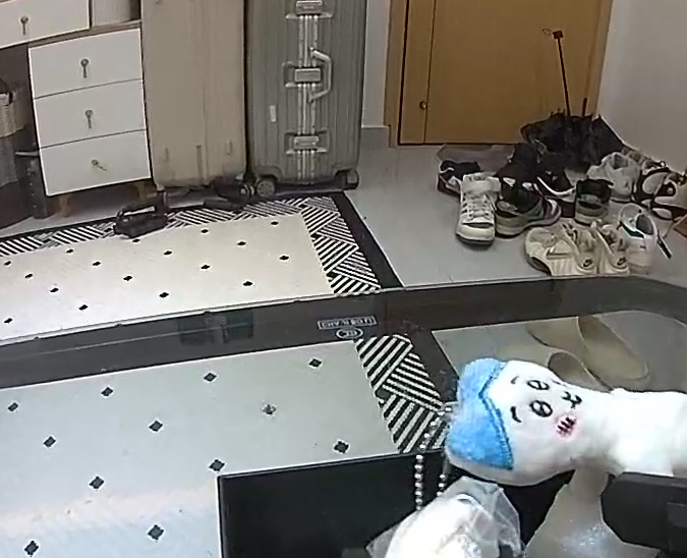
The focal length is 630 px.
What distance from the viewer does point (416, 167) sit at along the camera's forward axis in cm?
218.8

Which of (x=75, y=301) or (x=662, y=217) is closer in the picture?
(x=75, y=301)

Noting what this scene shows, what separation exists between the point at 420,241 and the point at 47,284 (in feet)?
3.164

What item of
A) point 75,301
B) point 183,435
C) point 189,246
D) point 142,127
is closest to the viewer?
point 183,435

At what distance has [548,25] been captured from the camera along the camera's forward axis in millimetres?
2317

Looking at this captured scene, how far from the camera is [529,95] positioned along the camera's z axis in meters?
2.440

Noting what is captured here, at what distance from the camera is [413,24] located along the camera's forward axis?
7.338 feet

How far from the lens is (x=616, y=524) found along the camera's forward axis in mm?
137

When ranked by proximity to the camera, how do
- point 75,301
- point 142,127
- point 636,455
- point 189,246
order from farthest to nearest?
point 142,127 > point 189,246 > point 75,301 > point 636,455

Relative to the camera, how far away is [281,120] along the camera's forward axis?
71.59 inches

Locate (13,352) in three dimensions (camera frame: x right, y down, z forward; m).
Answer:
(-0.245, 0.043, 0.415)

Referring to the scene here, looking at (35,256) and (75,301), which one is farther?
(35,256)

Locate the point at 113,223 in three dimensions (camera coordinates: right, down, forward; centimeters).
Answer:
(-68.5, -18.6, 178.0)

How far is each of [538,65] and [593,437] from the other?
2.536m

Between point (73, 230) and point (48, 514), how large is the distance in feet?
5.362

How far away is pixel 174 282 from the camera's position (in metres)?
1.436

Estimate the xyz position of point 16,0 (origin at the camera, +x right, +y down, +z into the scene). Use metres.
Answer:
(-0.936, -0.829, 1.481)

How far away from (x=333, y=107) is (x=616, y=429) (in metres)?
1.772

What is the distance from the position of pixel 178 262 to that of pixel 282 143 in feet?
1.751

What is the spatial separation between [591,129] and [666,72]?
1.252 ft

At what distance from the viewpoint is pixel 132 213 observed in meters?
1.721

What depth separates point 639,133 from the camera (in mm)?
2276

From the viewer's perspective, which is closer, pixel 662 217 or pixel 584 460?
pixel 584 460
